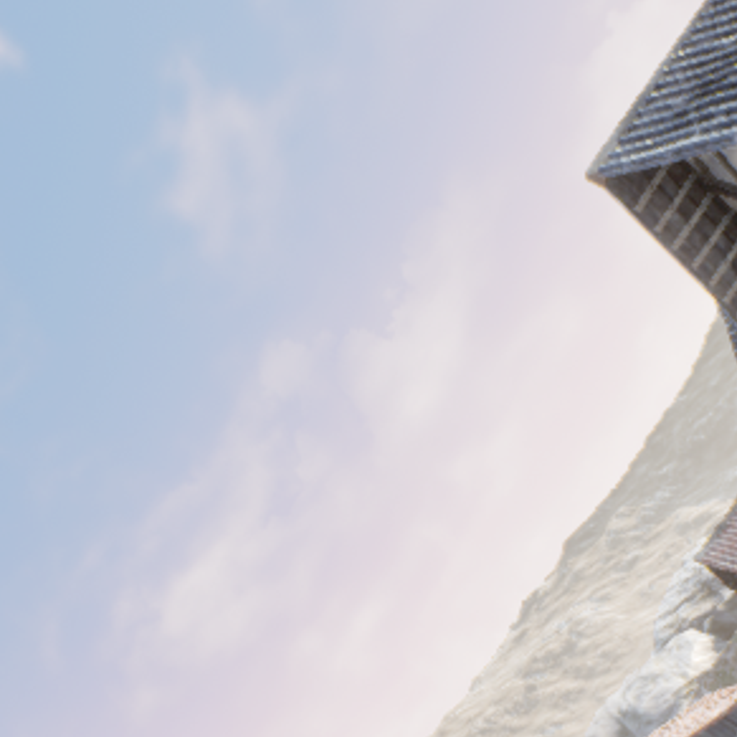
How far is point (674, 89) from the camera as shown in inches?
484

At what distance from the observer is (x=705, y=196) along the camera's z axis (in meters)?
13.1

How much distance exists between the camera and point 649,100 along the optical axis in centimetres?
1264

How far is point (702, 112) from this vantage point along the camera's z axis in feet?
37.2

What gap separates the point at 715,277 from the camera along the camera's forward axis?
13.0 m

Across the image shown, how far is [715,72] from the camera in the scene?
1189 cm

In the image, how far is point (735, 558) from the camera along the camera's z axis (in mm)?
20313

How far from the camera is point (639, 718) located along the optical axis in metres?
38.7
